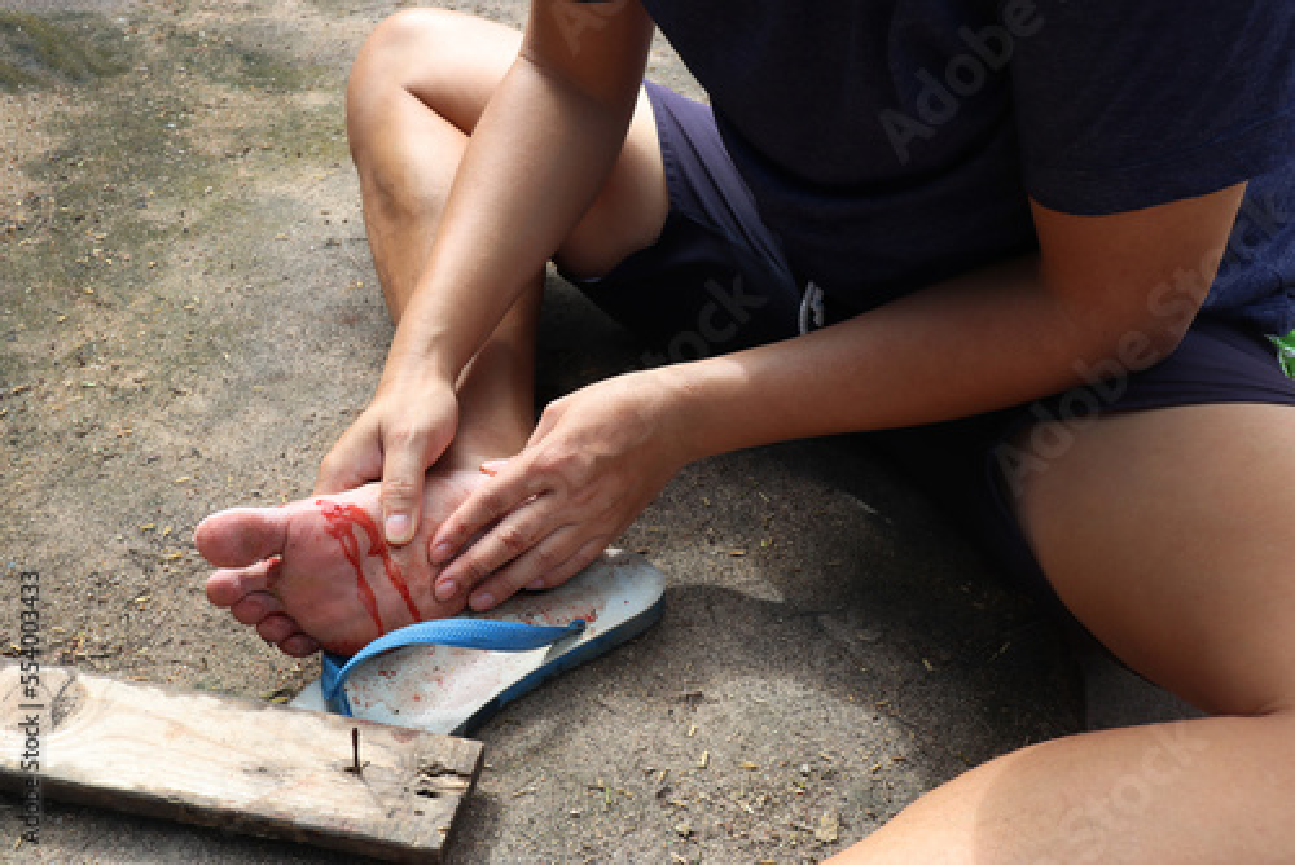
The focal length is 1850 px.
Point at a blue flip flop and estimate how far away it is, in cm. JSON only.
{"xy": [490, 651], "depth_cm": 109.4}
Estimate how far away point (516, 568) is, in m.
1.098
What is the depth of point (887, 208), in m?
1.039
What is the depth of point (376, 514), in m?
1.089
